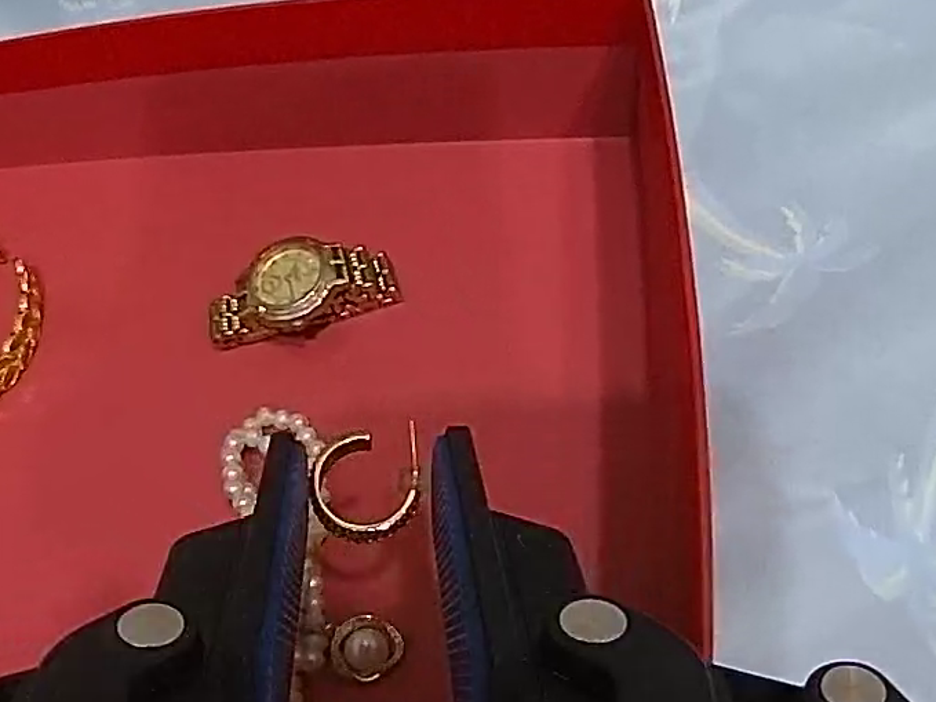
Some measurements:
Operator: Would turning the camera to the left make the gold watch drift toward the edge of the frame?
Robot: no
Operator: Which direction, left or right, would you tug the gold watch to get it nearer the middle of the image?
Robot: right
